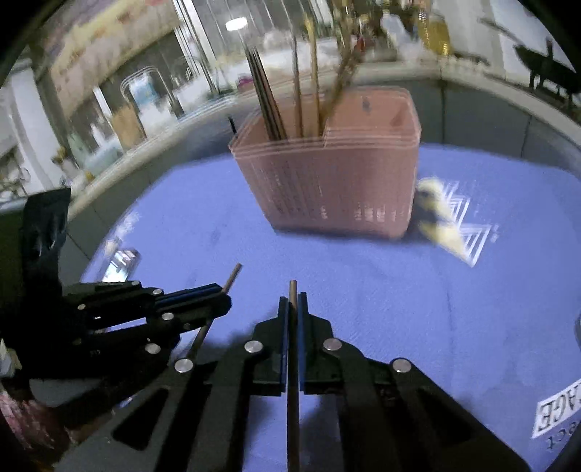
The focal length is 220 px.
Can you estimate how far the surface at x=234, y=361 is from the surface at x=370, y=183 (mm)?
154 mm

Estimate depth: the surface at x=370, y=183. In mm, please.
164 mm

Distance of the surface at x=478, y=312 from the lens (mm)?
129 mm

